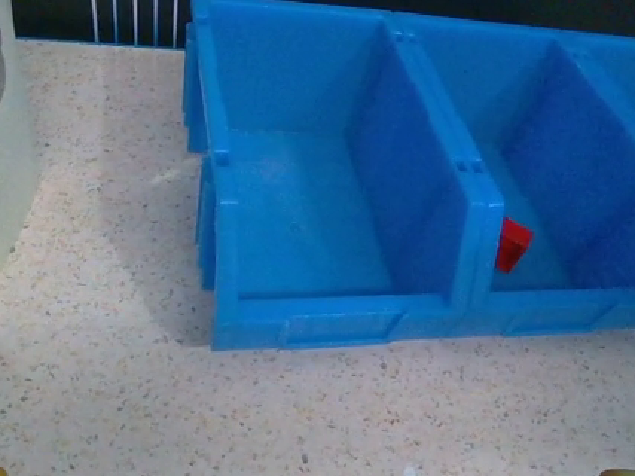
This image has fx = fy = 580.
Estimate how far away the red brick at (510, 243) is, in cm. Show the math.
Actual size ≈ 3.8 cm
Edges: (498, 270), (520, 225)
Size in pixels = √((520 - 498)² + (270 - 225)²) = 50 px
Distance = focal length · actual size / size in pixels = 580 · 3.8 / 50 = 44.1 cm
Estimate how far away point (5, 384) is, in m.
0.326
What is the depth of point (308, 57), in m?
0.449
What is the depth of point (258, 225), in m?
0.430
